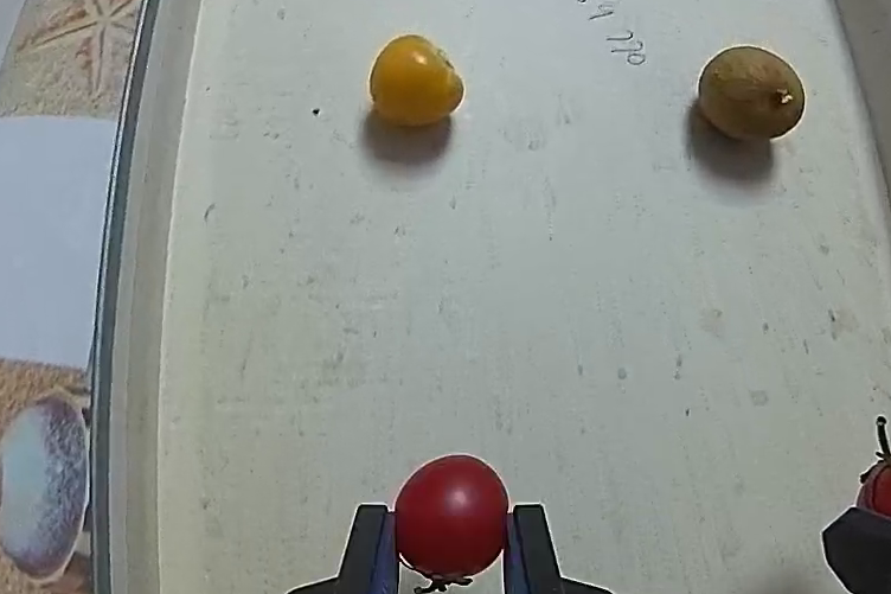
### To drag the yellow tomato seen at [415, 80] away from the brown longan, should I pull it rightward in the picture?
no

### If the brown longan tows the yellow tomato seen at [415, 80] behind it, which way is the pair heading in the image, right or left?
right

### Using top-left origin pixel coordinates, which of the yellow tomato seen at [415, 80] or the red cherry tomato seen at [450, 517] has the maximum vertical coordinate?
the red cherry tomato

